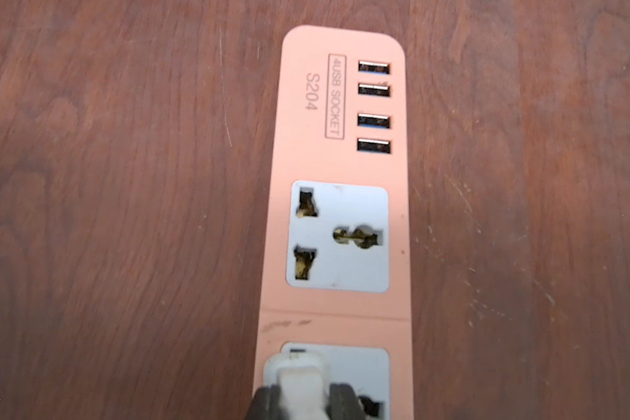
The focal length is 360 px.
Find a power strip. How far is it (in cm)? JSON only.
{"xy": [336, 261], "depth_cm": 15.1}
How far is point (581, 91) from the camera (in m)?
0.190
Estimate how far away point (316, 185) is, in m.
0.159
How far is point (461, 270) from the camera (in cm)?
16.0
